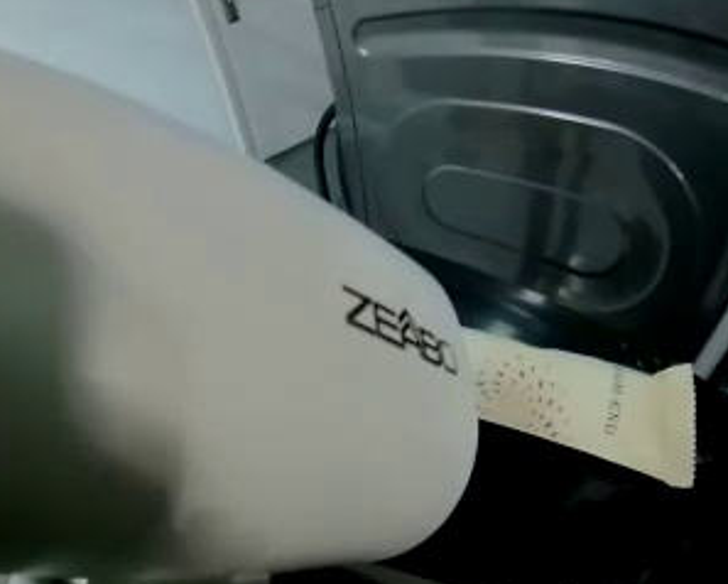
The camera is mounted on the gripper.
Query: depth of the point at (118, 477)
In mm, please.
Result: about 41 mm
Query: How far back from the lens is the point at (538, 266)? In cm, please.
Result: about 50.0 cm
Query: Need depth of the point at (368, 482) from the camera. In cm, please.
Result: about 7.1 cm
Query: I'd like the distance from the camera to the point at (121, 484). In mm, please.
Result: about 41 mm
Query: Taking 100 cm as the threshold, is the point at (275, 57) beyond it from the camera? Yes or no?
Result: yes
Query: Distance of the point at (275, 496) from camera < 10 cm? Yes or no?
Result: yes
